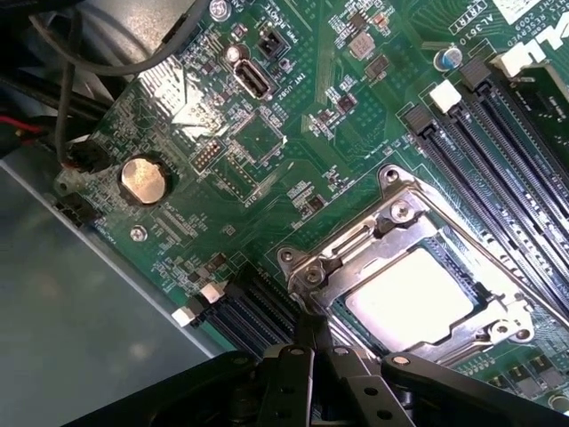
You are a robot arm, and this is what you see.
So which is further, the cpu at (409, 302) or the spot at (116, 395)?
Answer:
The spot at (116, 395)
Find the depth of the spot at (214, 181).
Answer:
Approx. 151mm
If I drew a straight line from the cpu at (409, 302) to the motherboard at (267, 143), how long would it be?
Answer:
Approx. 90mm
